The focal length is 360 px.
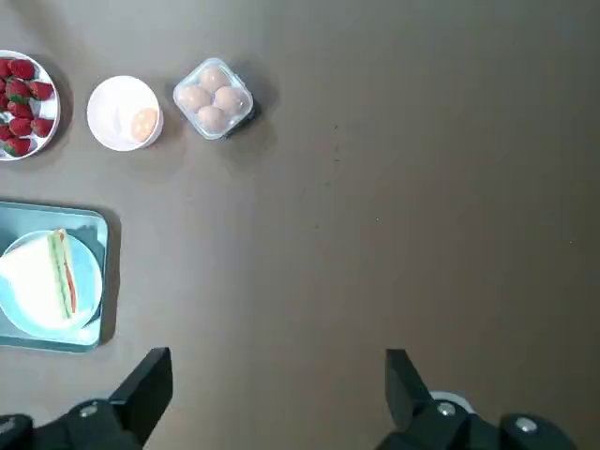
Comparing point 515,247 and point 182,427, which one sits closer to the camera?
point 515,247

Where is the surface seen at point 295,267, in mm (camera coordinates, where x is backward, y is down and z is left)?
(-618, 70, 9)

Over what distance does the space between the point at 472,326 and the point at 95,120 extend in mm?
715

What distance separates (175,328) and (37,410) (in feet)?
0.973

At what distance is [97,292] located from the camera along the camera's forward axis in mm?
615

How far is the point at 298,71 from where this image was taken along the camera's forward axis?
1.975ft

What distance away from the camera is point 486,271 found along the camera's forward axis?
0.604 m

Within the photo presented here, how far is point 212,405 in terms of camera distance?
63.6cm

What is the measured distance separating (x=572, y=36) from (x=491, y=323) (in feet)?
1.590

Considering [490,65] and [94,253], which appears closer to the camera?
[490,65]

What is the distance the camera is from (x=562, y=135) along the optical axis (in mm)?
588

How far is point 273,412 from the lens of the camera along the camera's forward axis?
0.631 metres

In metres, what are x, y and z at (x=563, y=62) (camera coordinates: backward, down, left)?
(-0.583, -0.266, -0.425)

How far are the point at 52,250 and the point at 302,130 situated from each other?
1.464 feet

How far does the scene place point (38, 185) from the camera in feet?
2.068

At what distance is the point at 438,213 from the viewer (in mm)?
603

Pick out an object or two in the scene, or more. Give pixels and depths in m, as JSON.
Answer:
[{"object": "tray", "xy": [47, 342], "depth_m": 0.632}]
